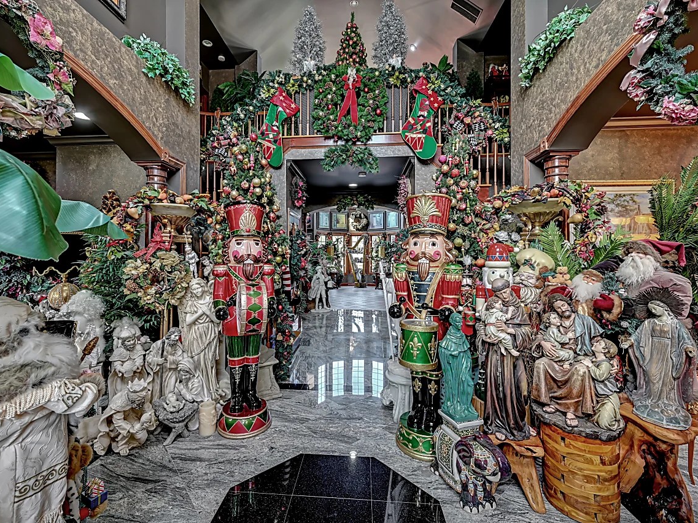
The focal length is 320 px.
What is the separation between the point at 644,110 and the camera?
4.72 metres

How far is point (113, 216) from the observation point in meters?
3.06

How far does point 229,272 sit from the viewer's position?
2723mm

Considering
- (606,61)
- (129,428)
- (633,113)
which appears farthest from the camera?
(633,113)

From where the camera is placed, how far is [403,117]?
17.9 ft

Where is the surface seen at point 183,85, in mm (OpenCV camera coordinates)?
(-2296, -2439, 4337)

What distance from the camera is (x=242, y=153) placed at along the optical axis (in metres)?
3.91

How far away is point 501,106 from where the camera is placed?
5347 millimetres

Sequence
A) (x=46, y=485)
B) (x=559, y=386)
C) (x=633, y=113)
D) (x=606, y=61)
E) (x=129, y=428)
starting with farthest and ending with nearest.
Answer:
1. (x=633, y=113)
2. (x=606, y=61)
3. (x=129, y=428)
4. (x=559, y=386)
5. (x=46, y=485)

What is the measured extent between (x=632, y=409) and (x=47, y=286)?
17.2 feet

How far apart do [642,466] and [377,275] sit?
1181 centimetres

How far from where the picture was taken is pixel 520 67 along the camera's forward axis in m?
4.42

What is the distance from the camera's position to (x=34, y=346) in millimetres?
1251

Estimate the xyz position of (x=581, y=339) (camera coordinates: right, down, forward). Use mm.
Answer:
(1377, 469, 1968)

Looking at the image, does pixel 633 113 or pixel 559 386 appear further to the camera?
pixel 633 113

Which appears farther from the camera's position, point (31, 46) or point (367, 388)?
point (367, 388)

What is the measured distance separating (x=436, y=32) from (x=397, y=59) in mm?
3487

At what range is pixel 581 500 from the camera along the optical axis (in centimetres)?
188

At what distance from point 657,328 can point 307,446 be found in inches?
98.3

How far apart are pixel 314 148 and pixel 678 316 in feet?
15.7

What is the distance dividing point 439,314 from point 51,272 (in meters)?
4.65

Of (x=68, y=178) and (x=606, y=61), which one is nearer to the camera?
(x=606, y=61)

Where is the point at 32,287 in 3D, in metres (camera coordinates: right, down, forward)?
(-3.61, 0.29, 3.50)
